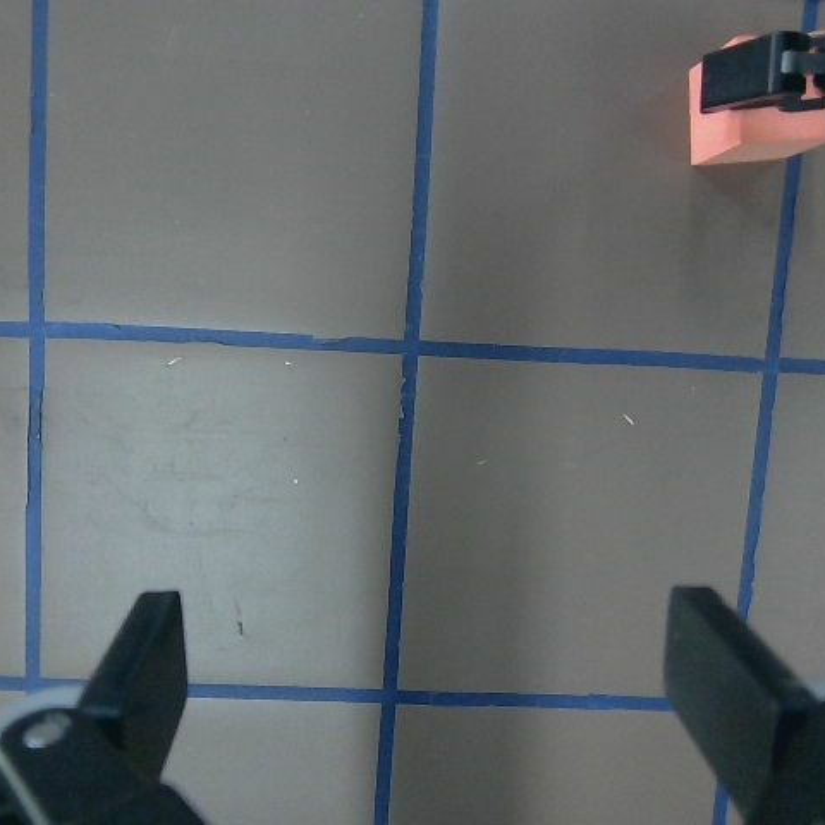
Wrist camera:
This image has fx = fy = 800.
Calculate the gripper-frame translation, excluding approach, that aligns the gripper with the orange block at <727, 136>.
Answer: right by 19.2 centimetres, up by 13.1 centimetres
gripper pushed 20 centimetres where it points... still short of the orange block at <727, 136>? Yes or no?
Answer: yes
